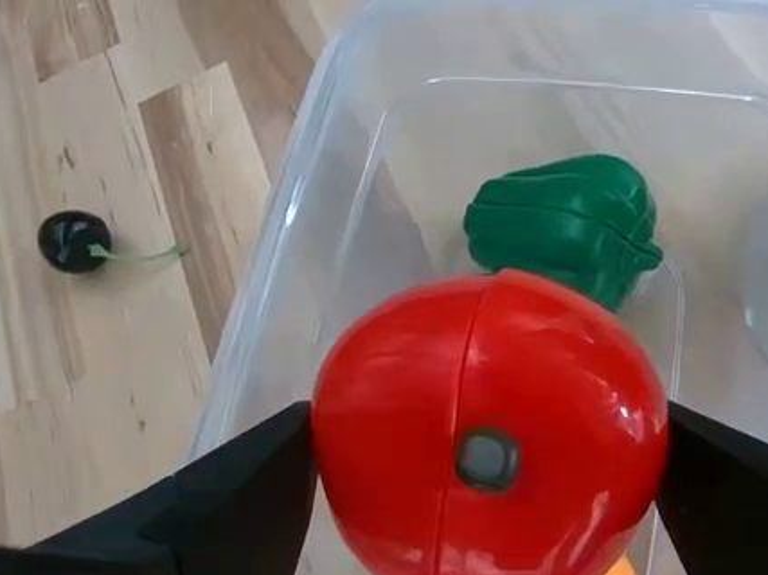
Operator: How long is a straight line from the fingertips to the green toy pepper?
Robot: 7.5 centimeters, roughly.
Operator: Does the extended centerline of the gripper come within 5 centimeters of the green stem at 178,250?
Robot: no
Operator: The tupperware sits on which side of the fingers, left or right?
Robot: Confirmed: right.
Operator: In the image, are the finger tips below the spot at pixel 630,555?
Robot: No.
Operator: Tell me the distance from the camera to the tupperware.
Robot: Looks like 20.4 centimeters.
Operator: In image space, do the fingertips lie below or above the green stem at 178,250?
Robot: In the camera image, the fingertips are below the green stem at 178,250.
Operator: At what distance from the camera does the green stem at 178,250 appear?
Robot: The camera is 22.7 centimeters from the green stem at 178,250.
